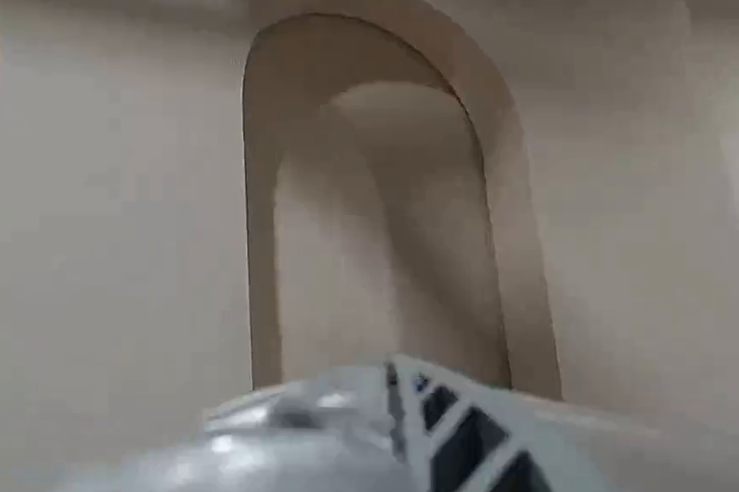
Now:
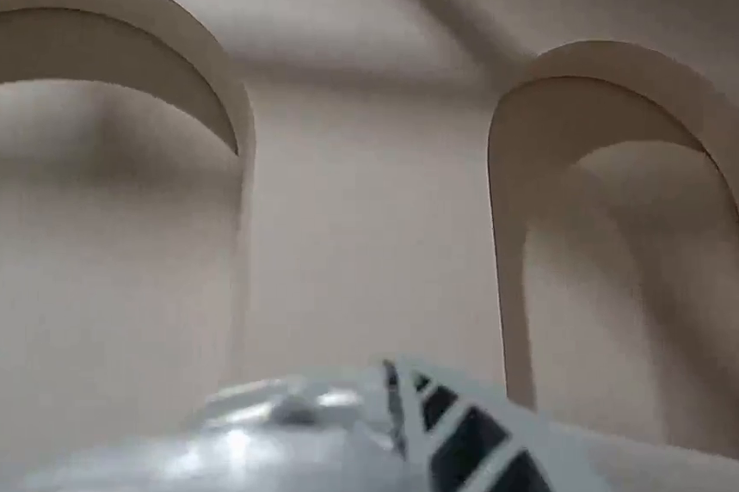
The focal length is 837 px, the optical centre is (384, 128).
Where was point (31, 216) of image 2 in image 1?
out of view
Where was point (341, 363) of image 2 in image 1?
[83, 291]
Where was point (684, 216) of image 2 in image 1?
[432, 156]
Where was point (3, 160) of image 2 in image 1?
out of view
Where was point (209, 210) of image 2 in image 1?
out of view
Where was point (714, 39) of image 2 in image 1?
out of view
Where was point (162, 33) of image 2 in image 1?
out of view
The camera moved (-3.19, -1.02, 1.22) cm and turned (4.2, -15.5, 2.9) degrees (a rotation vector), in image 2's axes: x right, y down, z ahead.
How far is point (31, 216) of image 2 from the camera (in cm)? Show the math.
In image 1: out of view, so can't triangulate
Depth by eye ≈ 164.1 cm
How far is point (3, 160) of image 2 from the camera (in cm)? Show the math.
In image 1: out of view, so can't triangulate
Depth by eye ≈ 167.0 cm
